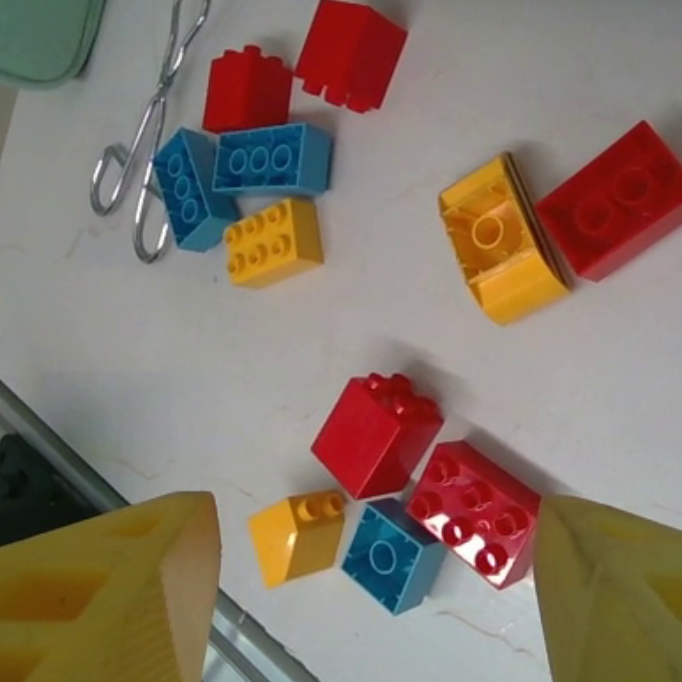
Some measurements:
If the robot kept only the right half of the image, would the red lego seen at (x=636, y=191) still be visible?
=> Yes.
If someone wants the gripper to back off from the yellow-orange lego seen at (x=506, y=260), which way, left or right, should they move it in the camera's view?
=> Left.
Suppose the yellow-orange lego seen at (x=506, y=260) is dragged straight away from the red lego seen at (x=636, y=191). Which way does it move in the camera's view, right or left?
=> Left.
